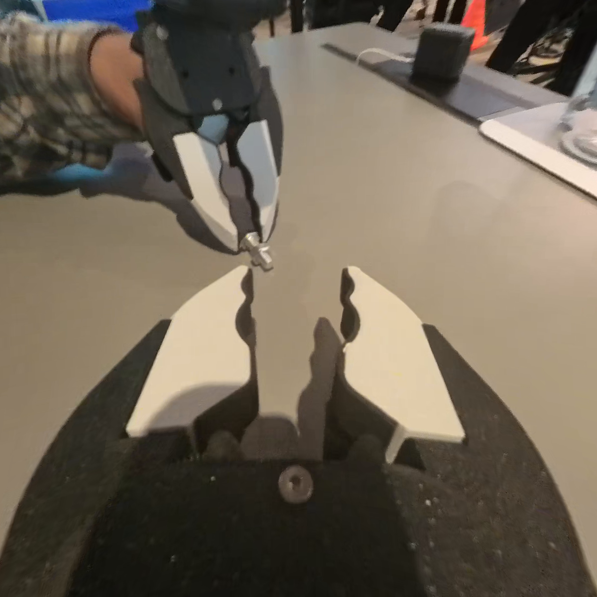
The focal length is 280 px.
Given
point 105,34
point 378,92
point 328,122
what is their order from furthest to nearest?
point 378,92 → point 328,122 → point 105,34

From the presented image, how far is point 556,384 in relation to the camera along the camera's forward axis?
0.576ft

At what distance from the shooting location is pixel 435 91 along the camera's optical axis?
0.43m

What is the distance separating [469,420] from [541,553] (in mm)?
23

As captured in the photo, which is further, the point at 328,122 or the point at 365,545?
the point at 328,122

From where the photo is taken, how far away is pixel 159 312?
21.6 centimetres

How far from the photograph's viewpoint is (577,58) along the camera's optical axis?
1548mm

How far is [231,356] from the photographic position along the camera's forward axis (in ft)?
0.26

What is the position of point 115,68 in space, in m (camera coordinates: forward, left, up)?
(0.196, 0.130, 0.164)

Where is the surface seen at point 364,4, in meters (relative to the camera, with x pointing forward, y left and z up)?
(1.826, -0.446, 1.976)

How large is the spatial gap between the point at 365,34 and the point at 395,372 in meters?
0.83

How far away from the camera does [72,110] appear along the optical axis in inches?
8.82

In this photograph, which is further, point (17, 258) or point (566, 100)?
point (566, 100)

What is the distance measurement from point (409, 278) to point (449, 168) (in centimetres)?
17.4

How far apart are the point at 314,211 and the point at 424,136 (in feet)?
0.67

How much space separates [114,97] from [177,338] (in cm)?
22.7

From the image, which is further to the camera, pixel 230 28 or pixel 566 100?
pixel 566 100

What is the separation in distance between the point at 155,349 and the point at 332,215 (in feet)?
0.74

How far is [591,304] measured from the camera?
206 millimetres

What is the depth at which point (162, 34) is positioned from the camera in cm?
15.6

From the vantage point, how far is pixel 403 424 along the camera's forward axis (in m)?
0.06

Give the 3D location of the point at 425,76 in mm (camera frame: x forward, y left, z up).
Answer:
(461, -214, 373)

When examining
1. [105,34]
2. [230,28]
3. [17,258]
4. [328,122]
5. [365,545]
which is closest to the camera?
[365,545]
